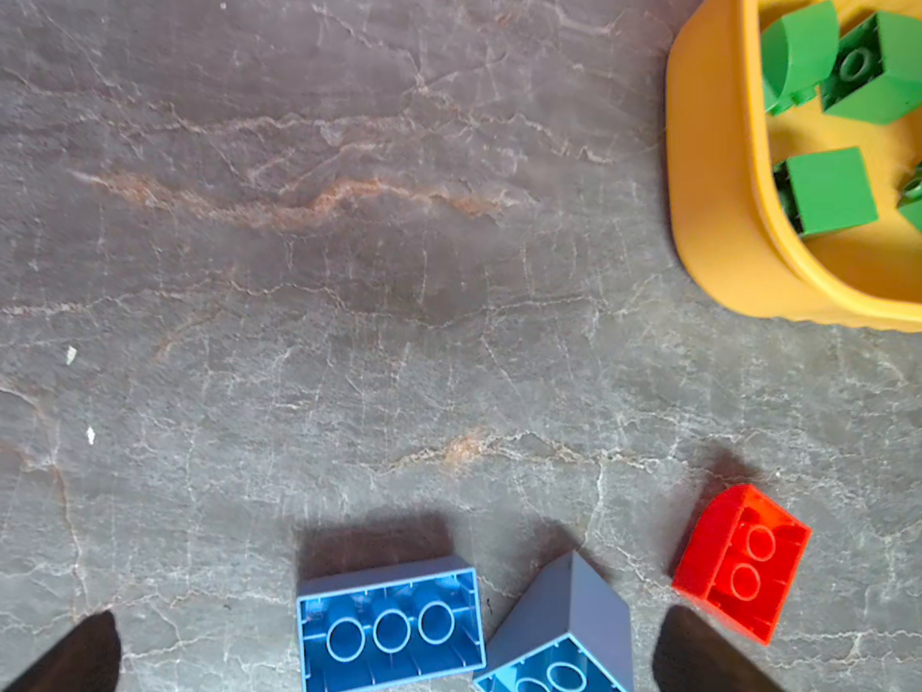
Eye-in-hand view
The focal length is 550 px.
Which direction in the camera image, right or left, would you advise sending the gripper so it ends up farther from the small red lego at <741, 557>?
Left
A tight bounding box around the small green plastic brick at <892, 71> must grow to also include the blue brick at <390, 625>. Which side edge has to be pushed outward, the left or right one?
Left
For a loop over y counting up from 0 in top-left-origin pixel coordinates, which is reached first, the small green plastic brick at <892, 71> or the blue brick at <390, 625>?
The small green plastic brick
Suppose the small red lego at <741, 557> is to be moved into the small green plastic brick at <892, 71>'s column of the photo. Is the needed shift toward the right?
Yes
